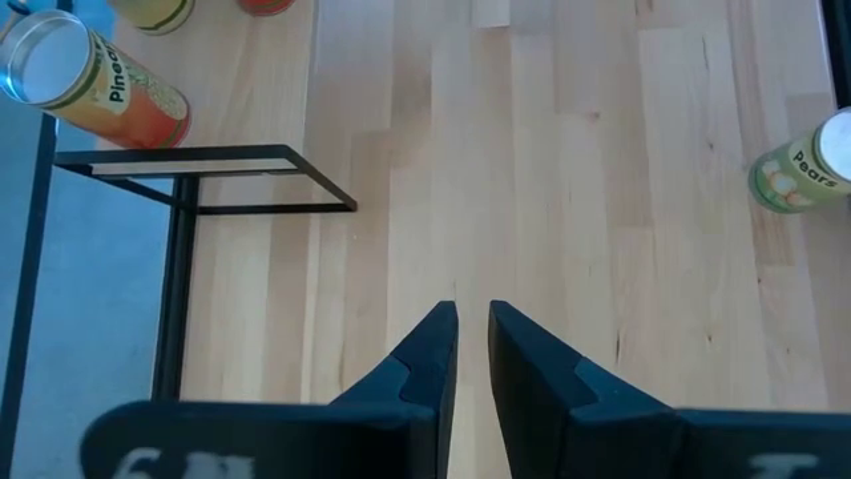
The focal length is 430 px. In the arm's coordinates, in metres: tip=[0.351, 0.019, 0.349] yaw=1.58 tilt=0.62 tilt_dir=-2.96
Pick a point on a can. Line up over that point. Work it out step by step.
Can: pixel (69, 75)
Where the gripper would land: (482, 349)
Error right in the picture ≈ -0.265 m
Error up in the picture ≈ 0.171 m
Picture right, in the arm's axes = (cos(yaw), sin(yaw)) = (cos(1.58), sin(1.58)) = (-0.009, 1.000)
Picture up, in the arm's axes = (-sin(yaw), cos(yaw)) = (-1.000, -0.009)
Move = error right × picture right + error up × picture up = -0.265 × (-0.009, 1.000) + 0.171 × (-1.000, -0.009) = (-0.169, -0.267) m
Goal = tip + move = (0.351, 0.019) + (-0.169, -0.267) = (0.182, -0.248) m
Distance to move = √((-0.169)² + (-0.267)²) = 0.316 m
Lined up already (within 0.02 m)? 0.316 ≥ 0.02, so no
